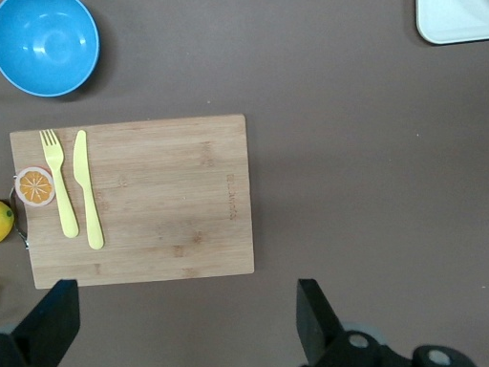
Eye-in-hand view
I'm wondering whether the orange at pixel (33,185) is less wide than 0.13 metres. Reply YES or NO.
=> YES
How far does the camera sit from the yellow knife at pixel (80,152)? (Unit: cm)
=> 51.8 centimetres
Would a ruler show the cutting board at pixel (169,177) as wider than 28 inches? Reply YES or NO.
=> NO
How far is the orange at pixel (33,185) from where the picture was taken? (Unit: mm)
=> 523 millimetres
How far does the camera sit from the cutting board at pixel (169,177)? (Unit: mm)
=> 525 millimetres
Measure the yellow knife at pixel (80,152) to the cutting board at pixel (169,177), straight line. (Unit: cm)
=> 12.9 centimetres
